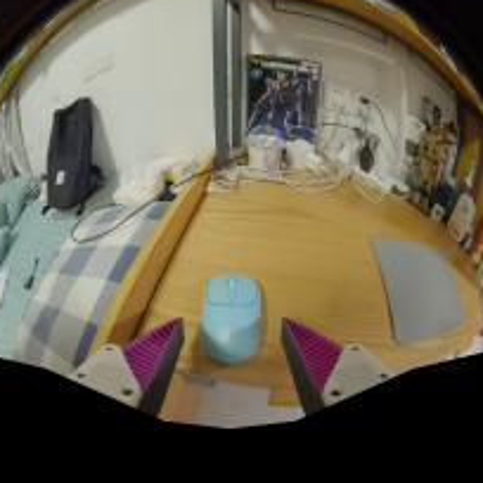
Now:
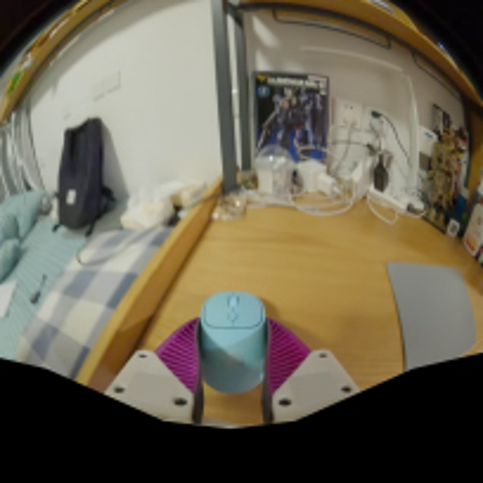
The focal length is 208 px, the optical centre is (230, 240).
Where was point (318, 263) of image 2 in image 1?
[307, 234]
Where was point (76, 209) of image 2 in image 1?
[66, 190]
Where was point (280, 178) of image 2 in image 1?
[271, 156]
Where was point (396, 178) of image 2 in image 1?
[382, 161]
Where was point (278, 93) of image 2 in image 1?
[270, 76]
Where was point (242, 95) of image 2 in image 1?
[235, 76]
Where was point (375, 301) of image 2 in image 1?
[360, 270]
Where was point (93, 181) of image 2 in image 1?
[83, 160]
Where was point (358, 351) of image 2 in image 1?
[347, 313]
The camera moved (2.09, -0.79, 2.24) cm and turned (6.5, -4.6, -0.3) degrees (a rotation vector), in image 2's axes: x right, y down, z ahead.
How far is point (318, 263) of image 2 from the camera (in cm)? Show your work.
Same point in image 1: (307, 234)
Lens distortion: too large to triangulate
Estimated depth ≈ 29.2 cm
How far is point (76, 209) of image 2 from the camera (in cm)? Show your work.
Same point in image 1: (66, 190)
Lens distortion: too large to triangulate
Estimated depth ≈ 68.2 cm
